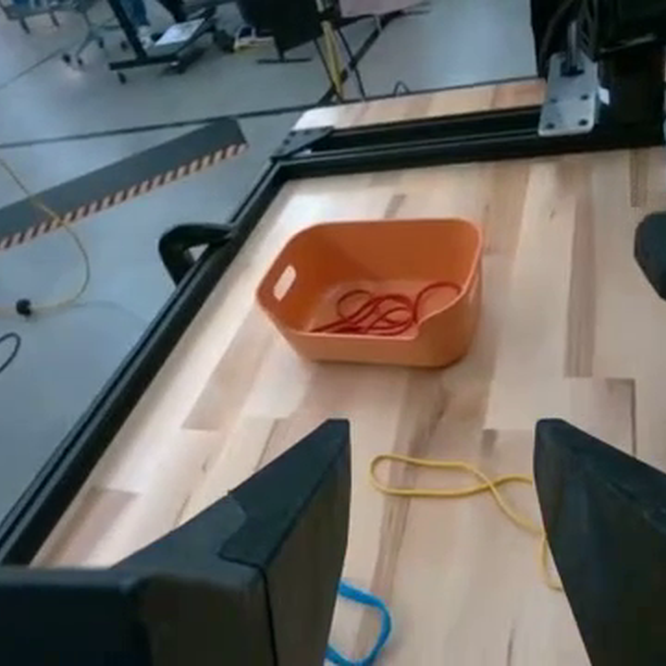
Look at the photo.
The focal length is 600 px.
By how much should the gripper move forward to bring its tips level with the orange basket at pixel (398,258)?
363 mm
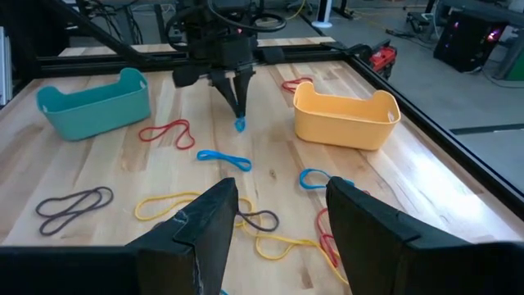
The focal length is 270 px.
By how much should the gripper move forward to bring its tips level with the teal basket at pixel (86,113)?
285 mm
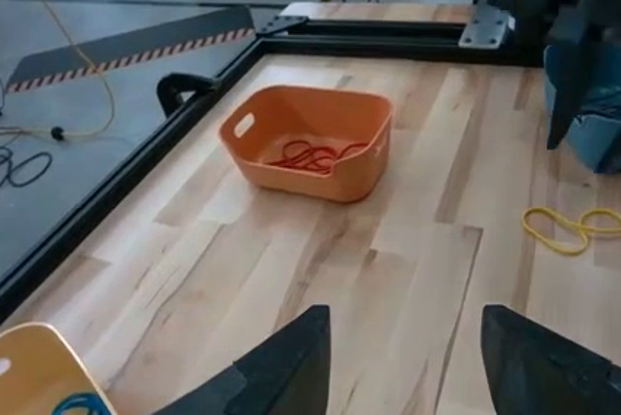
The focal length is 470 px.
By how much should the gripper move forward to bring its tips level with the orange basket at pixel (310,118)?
414 mm
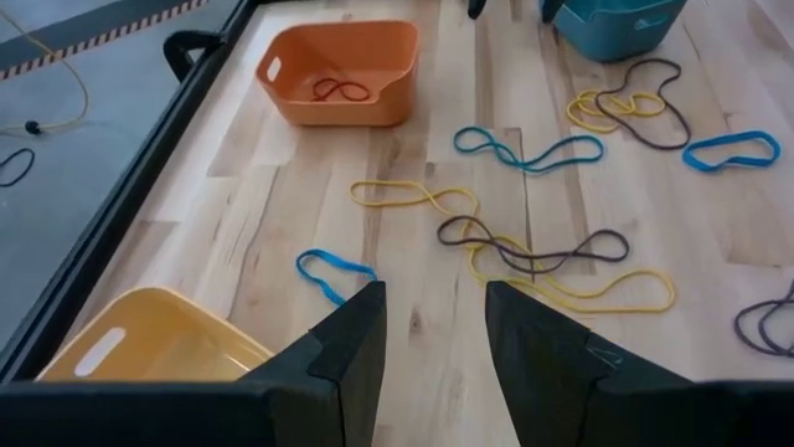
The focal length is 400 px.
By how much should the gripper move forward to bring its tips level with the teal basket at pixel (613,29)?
327 mm
